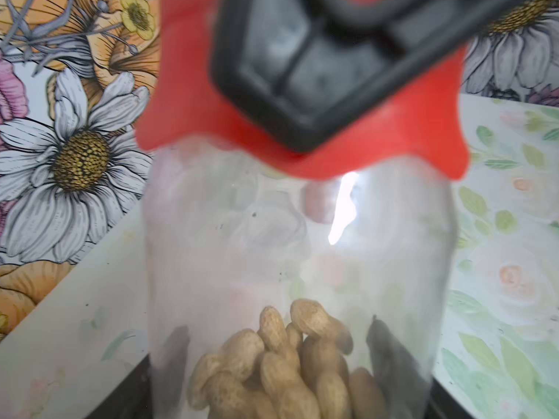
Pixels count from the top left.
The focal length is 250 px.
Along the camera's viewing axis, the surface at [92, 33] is 38 centimetres out.
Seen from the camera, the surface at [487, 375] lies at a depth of 27 centimetres.
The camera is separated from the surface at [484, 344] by 29 centimetres.
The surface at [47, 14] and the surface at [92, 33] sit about 5 centimetres from each other.
